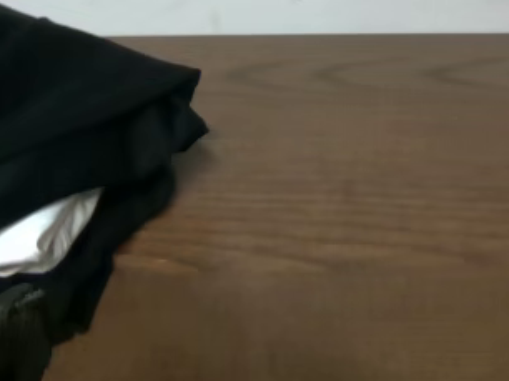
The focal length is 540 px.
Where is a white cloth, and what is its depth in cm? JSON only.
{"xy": [25, 248], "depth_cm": 24.2}
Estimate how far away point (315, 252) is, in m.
0.33
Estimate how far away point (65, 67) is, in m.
0.33
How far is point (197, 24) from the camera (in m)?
0.61
